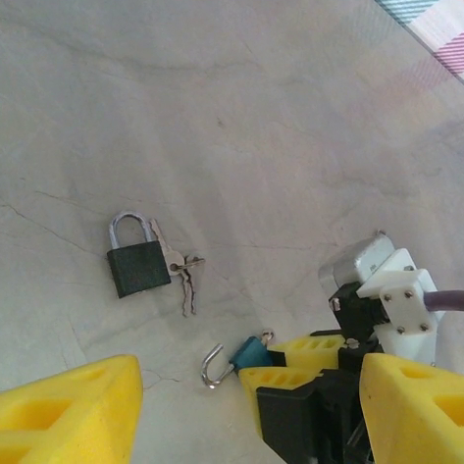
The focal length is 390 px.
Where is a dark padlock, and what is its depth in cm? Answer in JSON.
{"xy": [138, 267], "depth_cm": 22.4}
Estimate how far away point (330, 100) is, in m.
0.42
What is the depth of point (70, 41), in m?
0.25
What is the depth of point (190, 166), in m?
0.28
